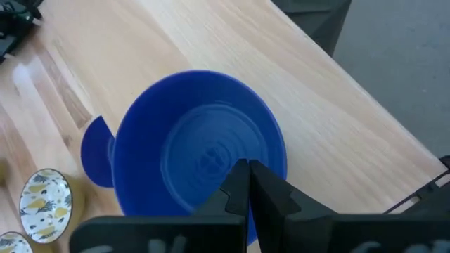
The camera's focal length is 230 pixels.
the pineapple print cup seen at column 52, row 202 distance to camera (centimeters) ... 42.0
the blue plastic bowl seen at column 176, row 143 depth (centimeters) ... 16.2
